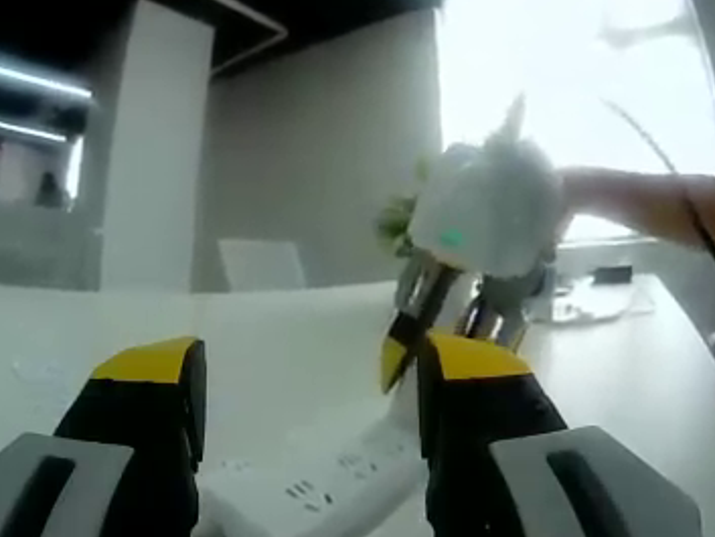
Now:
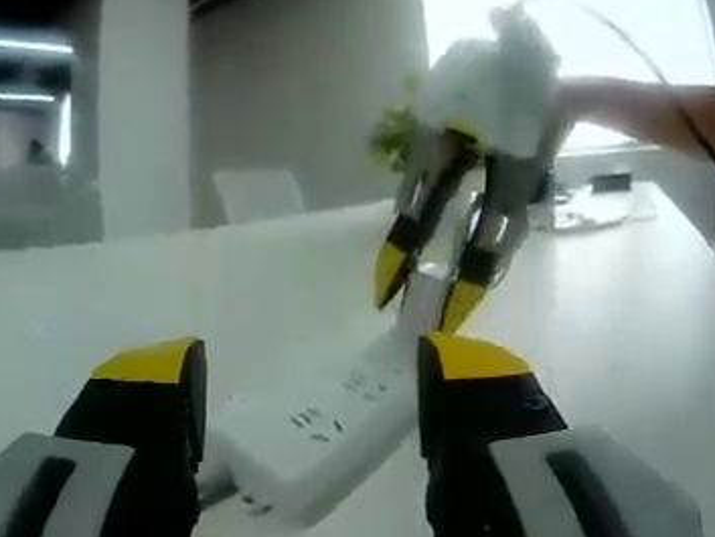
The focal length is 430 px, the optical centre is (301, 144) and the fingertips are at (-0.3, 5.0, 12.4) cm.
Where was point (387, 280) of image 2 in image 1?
[390, 370]
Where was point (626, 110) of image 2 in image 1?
[627, 201]
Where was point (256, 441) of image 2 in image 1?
[249, 504]
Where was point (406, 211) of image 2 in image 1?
[406, 308]
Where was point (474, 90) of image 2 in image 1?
[471, 192]
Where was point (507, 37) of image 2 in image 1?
[498, 151]
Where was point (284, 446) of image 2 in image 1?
[277, 512]
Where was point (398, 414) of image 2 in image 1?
[388, 488]
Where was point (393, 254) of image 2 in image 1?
[395, 348]
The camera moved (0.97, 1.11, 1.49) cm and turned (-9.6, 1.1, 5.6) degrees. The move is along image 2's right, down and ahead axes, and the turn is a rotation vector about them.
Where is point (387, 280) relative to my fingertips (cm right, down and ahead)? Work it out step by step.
Match in image 1: (390, 370)
Lens distortion: too large to triangulate
Depth by eye ~ 28.2 cm
Right of the camera ~ 6.0 cm
Down from the camera ~ 9.4 cm
From the fingertips = (right, down, depth) - fingertips = (6.0, 9.4, 28.2) - (-0.3, 5.0, 12.4) = (6.3, 4.4, 15.8) cm
Is that point where the fingertips would close? no
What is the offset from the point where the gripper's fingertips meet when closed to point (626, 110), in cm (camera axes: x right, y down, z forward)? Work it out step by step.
Match in image 1: (627, 201)
Lens distortion: too large to triangulate
Depth by eye ~ 23.4 cm
Right of the camera ~ 22.6 cm
Down from the camera ~ -2.4 cm
From the fingertips = (right, down, depth) - fingertips = (22.6, -2.4, 23.4) - (-0.3, 5.0, 12.4) = (22.9, -7.4, 11.0) cm
Is that point where the fingertips would close? no
